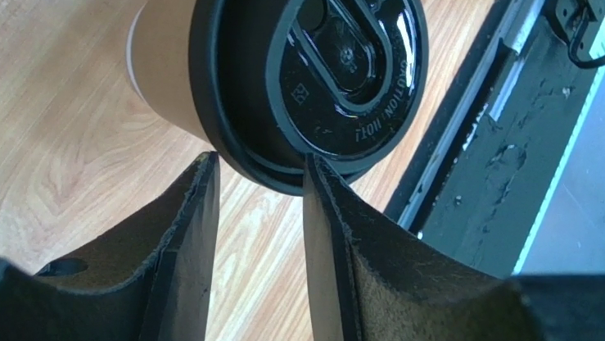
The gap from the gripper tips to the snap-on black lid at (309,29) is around 4.1 cm.
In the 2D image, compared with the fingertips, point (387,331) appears lower.
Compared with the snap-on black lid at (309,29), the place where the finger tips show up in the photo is lower.
